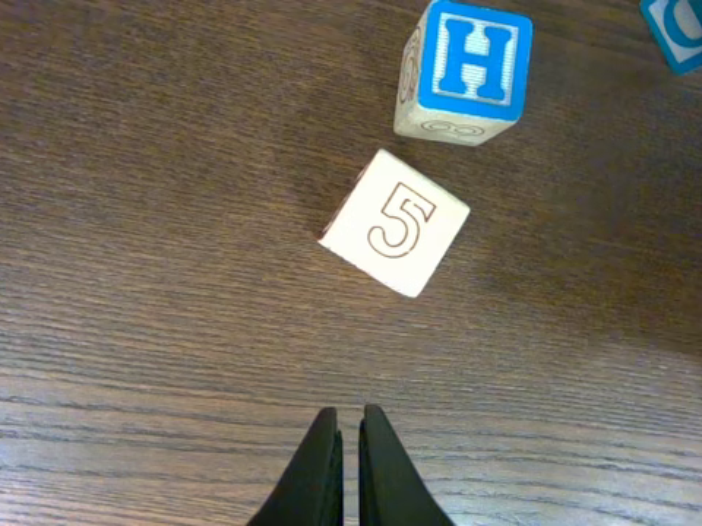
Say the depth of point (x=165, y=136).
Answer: 15.0 centimeters
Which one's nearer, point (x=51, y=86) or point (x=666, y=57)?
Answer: point (x=51, y=86)
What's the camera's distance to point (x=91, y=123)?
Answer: 14.8 centimeters
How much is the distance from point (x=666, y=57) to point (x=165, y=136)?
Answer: 17.8 centimeters
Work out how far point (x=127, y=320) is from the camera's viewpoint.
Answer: 14.9 centimeters
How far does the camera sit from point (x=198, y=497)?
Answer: 15.3 centimeters
